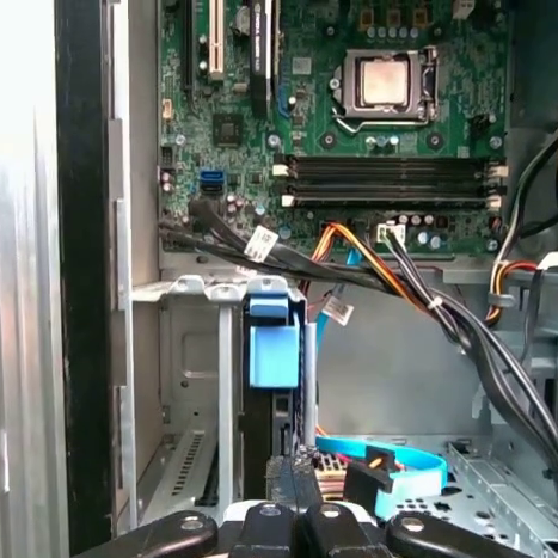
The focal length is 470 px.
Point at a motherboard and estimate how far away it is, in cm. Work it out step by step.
Location: (313, 112)
Opposite edges: (161, 129), (506, 129)
Span in the image = 506 - 161 = 345 px
Physical span ~ 24.4 cm
Distance from the camera = focal length * physical span / span in the image = 470 * 24.4 / 345 = 33.2 cm
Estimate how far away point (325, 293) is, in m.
0.300
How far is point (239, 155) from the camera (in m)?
0.335
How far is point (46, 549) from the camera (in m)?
0.376
